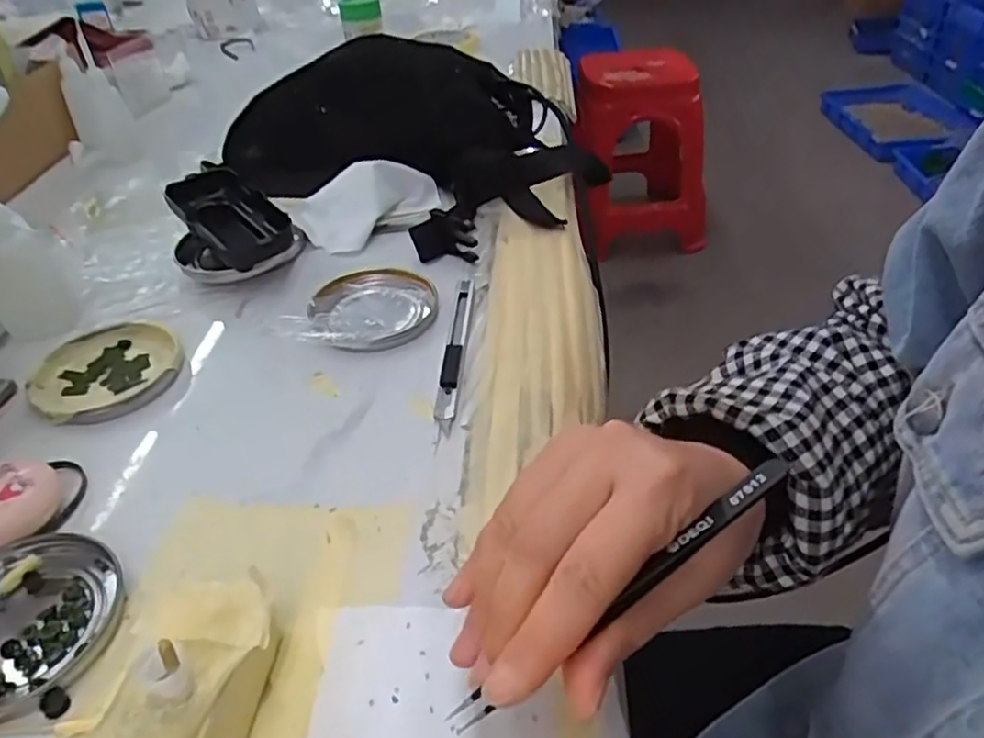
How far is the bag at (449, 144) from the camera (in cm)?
56.1
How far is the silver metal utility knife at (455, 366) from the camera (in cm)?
40.2
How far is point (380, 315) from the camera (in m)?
0.419
